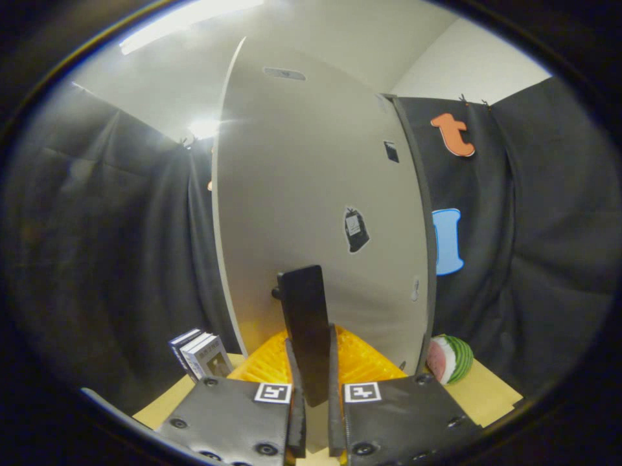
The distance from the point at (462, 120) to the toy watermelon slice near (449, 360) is 59.9 cm.
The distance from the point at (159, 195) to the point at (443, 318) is 101.2 cm.
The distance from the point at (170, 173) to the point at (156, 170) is 7.1 cm.
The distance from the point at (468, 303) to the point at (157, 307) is 90.4 cm.
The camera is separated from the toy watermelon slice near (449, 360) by 22.0 cm.
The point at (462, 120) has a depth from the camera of 35.5 cm.
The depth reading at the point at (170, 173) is 69.8 cm.
